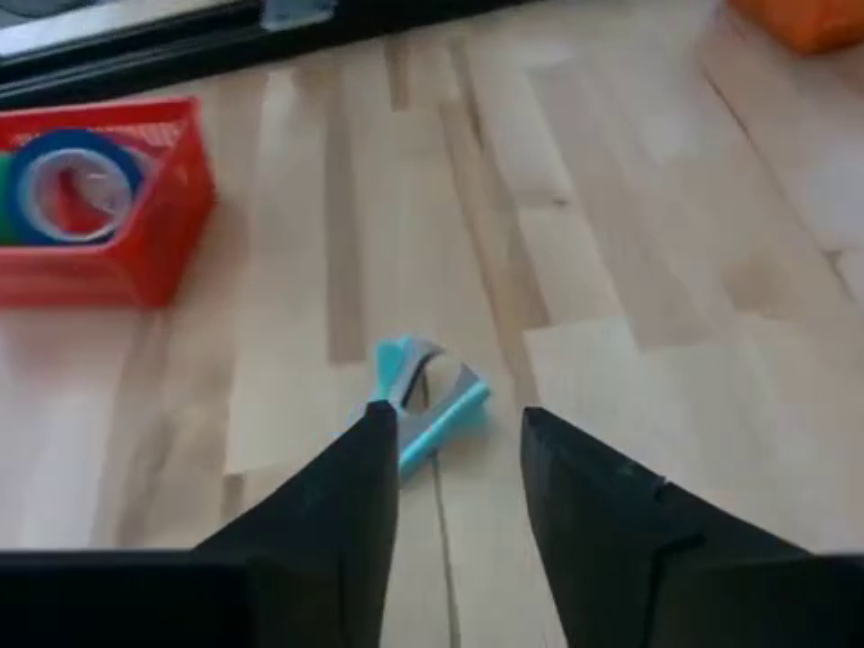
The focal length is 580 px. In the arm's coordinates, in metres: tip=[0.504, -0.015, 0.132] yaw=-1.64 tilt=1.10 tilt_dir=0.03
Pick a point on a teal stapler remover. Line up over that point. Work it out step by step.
Teal stapler remover: pixel (422, 400)
Spot straight below the gripper: (502, 611)
Offset right in the picture ≈ -0.022 m
Offset up in the picture ≈ 0.077 m
Picture right, in the arm's axes = (cos(yaw), sin(yaw)) = (cos(-1.64), sin(-1.64)) = (-0.069, -0.998)
Picture up, in the arm's axes = (-sin(yaw), cos(yaw)) = (0.998, -0.069)
Move = offset right · picture right + offset up · picture up = -0.022 · (-0.069, -0.998) + 0.077 · (0.998, -0.069) = (0.078, 0.017) m
Goal = tip + move = (0.504, -0.015) + (0.078, 0.017) = (0.582, 0.002) m
Length of the move = √(0.078² + 0.017²) = 0.080 m
Lined up before the move (within 0.02 m)? 0.080 ≥ 0.02, so no
